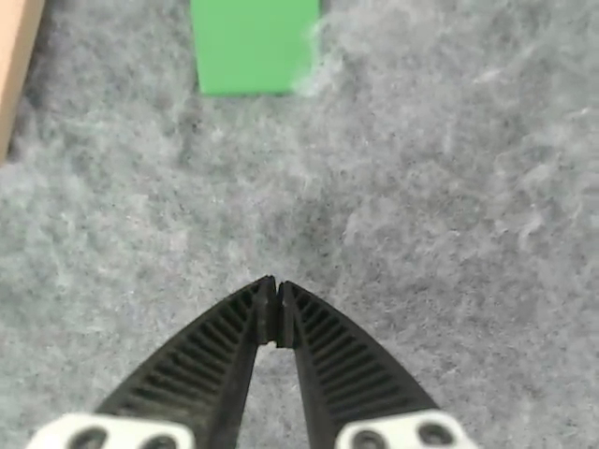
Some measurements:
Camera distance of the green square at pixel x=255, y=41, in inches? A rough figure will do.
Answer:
5 inches.
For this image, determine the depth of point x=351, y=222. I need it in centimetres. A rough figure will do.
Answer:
14 centimetres.
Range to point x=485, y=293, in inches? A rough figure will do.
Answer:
6 inches.
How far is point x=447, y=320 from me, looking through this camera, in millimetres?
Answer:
153 millimetres.
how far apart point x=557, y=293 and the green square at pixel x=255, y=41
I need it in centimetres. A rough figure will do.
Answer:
14 centimetres.
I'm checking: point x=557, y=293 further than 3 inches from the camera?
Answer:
Yep.
